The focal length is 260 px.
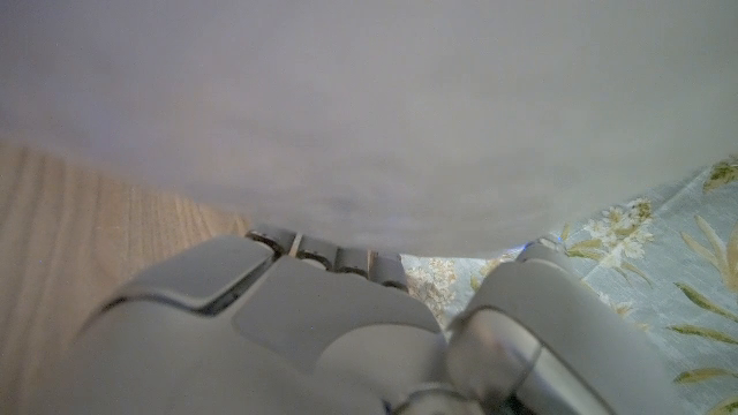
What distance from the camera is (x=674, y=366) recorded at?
321 mm

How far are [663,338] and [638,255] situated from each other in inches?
3.95

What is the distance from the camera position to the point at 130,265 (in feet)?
0.432

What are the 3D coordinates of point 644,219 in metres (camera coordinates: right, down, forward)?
(0.391, 0.004, 0.370)

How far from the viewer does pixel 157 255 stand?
0.148 m

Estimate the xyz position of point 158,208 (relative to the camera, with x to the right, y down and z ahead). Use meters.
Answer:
(-0.146, -0.005, 0.174)

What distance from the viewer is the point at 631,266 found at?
14.35 inches

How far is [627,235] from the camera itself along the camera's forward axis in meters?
0.374

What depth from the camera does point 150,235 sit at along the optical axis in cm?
15.3

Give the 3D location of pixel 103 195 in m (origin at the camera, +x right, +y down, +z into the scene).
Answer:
(-0.155, -0.011, 0.147)

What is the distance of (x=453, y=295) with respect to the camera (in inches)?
17.61

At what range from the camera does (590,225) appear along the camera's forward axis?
395 millimetres

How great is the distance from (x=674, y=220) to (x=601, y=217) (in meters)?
0.078

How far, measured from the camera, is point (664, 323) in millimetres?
335

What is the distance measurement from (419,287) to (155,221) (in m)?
0.404
